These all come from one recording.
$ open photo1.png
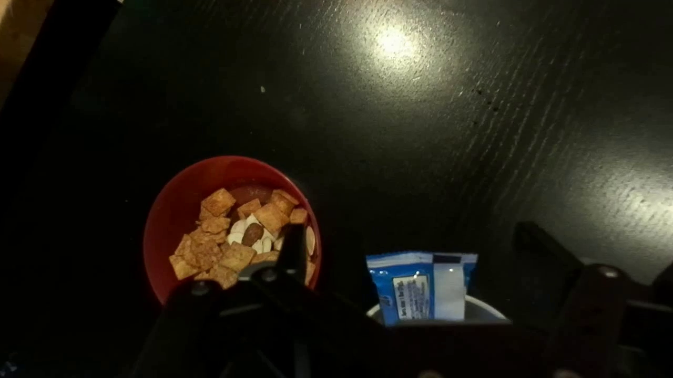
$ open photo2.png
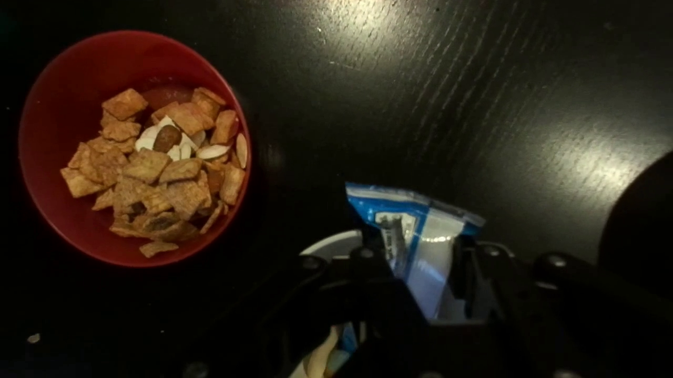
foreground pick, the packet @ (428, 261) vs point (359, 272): point (359, 272)
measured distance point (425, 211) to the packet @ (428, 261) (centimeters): 2.0
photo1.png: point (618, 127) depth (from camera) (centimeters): 25.9
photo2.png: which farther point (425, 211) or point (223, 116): point (223, 116)
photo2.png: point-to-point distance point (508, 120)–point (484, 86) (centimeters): 2.5
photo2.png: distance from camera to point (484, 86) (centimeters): 23.2
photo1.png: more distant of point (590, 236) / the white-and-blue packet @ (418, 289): point (590, 236)
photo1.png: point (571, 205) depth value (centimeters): 26.3
